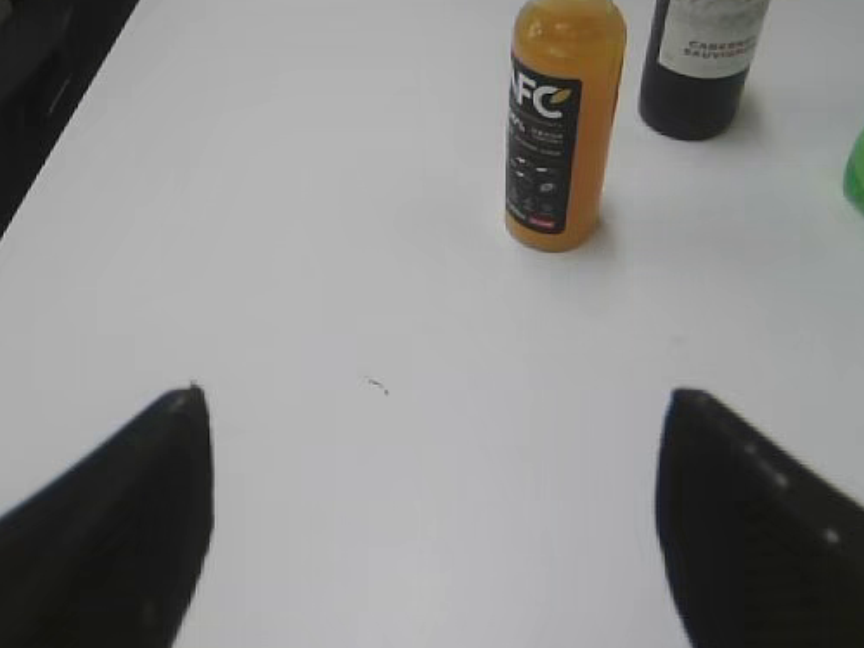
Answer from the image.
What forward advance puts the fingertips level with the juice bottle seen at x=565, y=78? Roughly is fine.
28cm ahead.
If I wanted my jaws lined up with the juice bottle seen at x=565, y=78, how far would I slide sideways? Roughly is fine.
6cm to the right, approximately.
